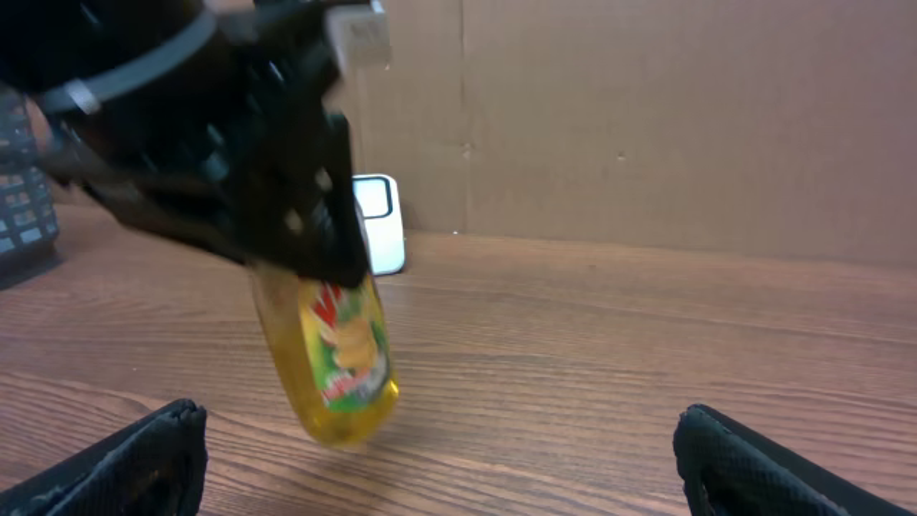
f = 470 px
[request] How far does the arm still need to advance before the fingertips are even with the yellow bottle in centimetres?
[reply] The yellow bottle: 11 cm.
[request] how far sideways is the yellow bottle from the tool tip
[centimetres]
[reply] About 6 cm to the left.
